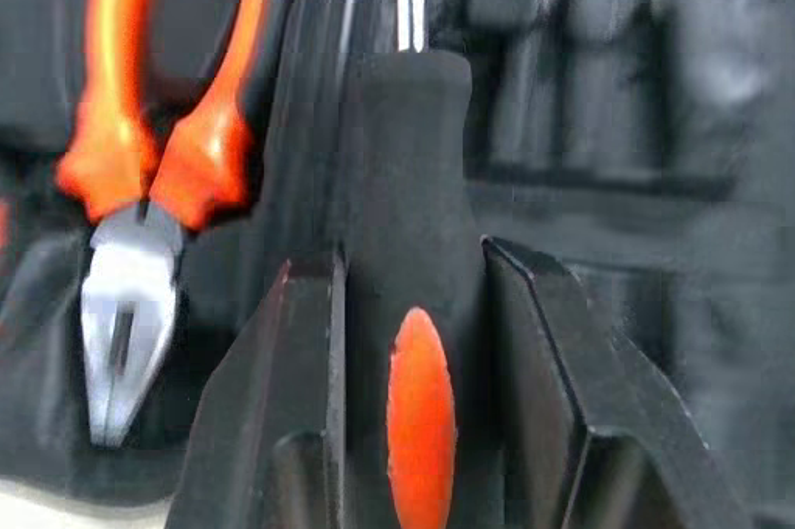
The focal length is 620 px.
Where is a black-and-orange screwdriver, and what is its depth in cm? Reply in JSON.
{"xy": [413, 368], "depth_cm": 7.5}
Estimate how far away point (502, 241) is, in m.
0.09
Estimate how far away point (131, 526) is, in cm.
14.6
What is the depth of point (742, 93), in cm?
14.1
